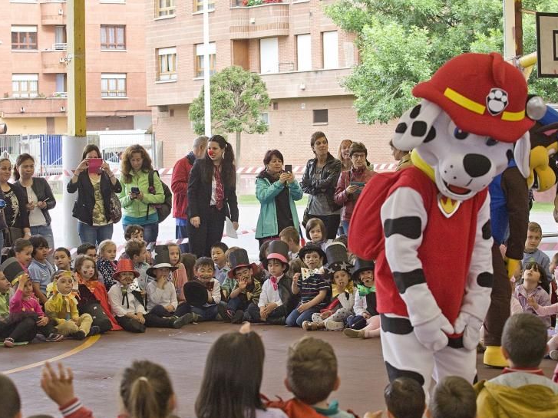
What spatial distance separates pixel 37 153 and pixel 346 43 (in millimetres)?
12036

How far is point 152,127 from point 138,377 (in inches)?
1806

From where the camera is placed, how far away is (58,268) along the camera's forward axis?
1006cm

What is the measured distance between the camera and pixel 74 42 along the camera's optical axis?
12.3 meters

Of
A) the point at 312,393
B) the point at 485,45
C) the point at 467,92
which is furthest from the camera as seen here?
the point at 485,45

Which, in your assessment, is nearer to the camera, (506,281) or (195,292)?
(506,281)

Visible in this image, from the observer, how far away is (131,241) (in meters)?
10.6

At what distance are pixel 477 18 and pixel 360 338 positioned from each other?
23.8m

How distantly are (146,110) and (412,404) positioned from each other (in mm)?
50154

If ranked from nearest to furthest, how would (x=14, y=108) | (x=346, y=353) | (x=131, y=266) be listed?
(x=346, y=353) → (x=131, y=266) → (x=14, y=108)

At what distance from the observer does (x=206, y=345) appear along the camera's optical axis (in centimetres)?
905

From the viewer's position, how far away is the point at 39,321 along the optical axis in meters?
9.22

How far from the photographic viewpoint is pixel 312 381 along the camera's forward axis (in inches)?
157

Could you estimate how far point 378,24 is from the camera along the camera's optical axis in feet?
105

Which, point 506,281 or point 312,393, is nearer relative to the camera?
point 312,393

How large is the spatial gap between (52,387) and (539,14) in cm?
1111

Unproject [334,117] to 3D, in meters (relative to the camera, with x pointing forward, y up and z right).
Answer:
(42.09, 3.58, 2.16)

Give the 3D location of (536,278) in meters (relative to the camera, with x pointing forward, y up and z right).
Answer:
(8.54, -0.56, 2.05)

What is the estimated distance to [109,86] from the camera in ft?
174

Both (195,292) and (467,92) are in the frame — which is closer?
(467,92)

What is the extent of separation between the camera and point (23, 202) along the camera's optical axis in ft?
34.9

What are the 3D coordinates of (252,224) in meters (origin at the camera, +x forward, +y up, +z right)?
(23.56, -0.34, -0.57)

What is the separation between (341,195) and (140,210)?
7.19 feet
